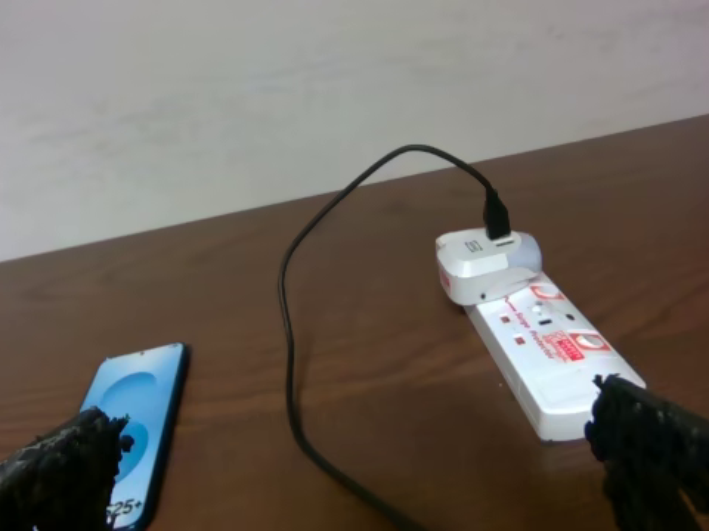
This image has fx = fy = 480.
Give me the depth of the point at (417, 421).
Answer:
0.294 m
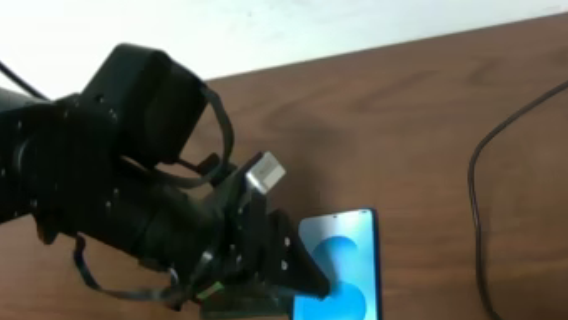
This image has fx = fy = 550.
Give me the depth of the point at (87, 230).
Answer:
0.347 m
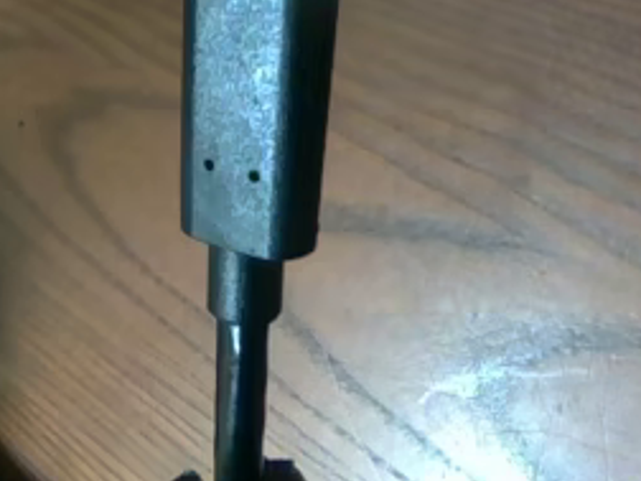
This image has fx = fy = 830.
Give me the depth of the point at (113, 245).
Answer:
0.330 m
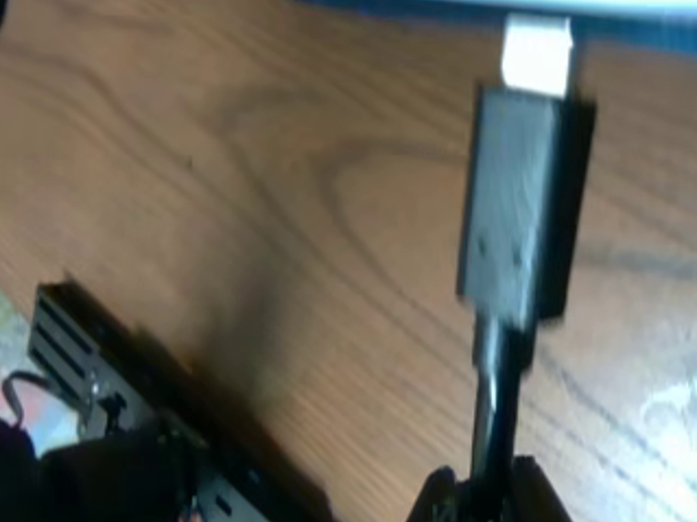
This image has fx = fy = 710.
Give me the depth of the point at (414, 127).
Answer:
0.316 m
